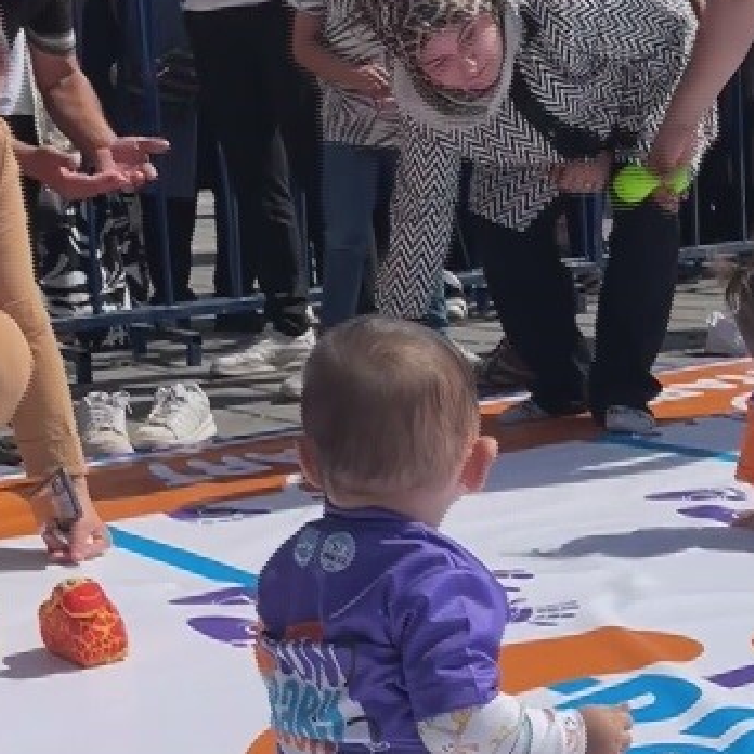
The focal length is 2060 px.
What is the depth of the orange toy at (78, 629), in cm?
307.4
